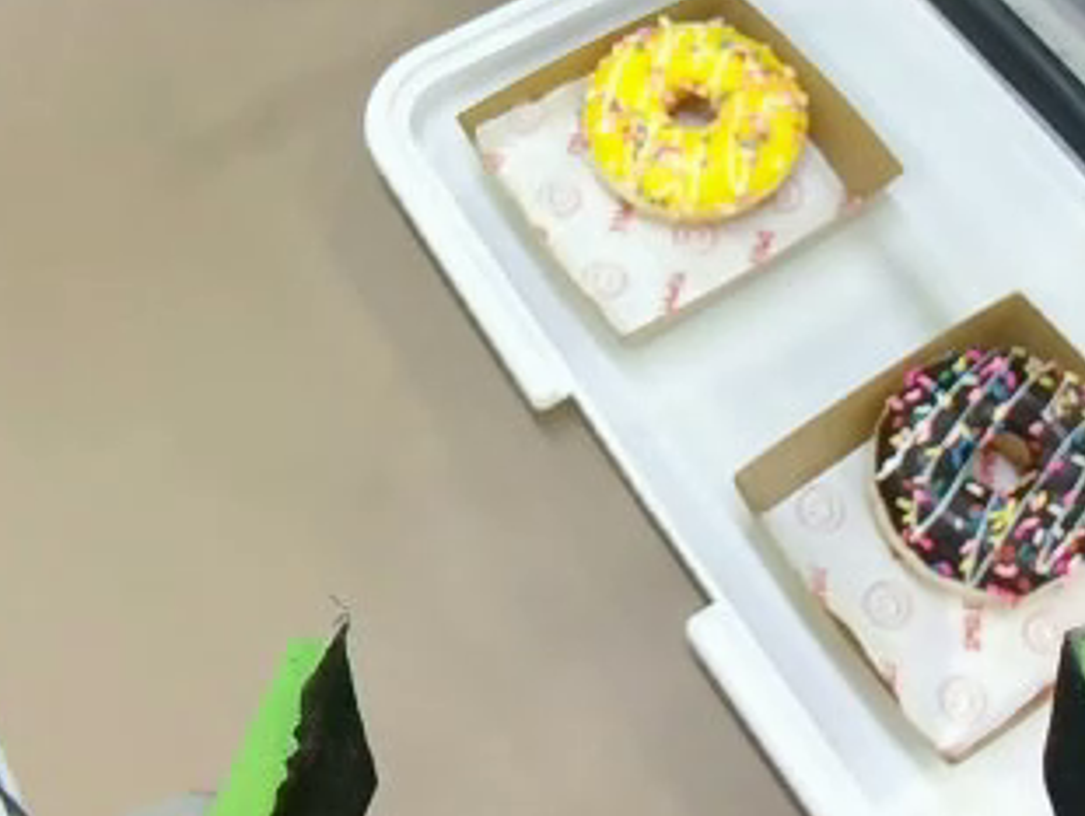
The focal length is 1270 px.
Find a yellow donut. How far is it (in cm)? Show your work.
Pixel: (698, 120)
Edge pixels: (582, 120), (806, 120)
Size in pixels = 806 - 582 = 224 px
Actual size ≈ 9.4 cm
Distance from the camera = focal length × actual size / size in pixels = 1270 × 9.4 / 224 = 53.3 cm
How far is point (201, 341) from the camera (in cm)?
50.8
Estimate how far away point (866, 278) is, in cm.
52.4
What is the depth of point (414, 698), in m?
0.443
